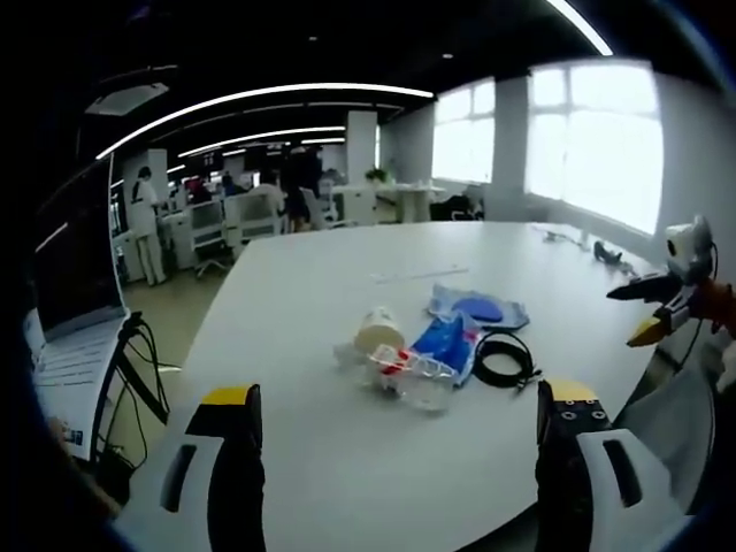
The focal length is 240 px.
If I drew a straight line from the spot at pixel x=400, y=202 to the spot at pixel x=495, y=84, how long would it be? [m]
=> I get 2.474 m.
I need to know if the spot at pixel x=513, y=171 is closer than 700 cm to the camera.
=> Yes
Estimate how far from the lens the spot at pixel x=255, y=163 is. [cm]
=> Somewhere near 262.8 cm.
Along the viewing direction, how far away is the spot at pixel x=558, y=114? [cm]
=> About 175.3 cm.
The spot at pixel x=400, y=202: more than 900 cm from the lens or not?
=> No
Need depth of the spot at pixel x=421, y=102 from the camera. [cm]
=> Maybe 416.7 cm.
